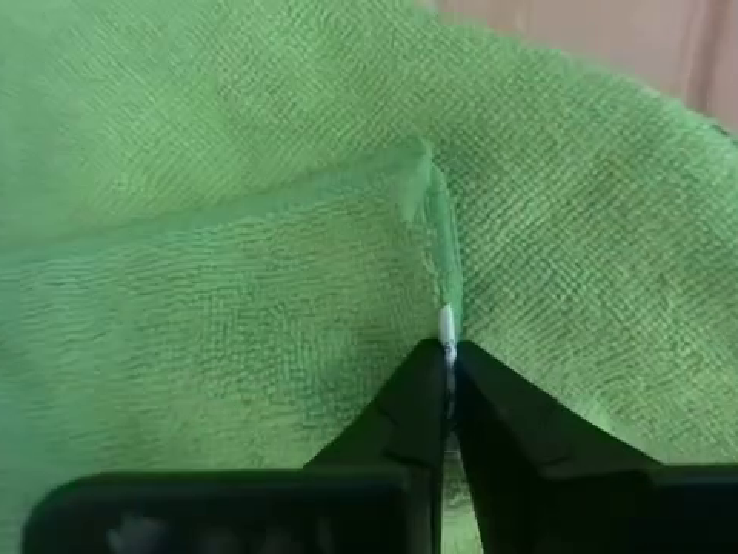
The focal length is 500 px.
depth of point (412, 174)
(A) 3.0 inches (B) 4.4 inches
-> B
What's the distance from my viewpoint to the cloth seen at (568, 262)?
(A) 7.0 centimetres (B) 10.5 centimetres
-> B
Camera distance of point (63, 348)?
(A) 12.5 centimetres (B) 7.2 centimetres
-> A
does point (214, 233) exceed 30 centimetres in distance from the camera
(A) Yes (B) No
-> B
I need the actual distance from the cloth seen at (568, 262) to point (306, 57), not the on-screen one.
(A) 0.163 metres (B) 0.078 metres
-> B
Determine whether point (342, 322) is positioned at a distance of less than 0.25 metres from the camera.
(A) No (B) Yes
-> B
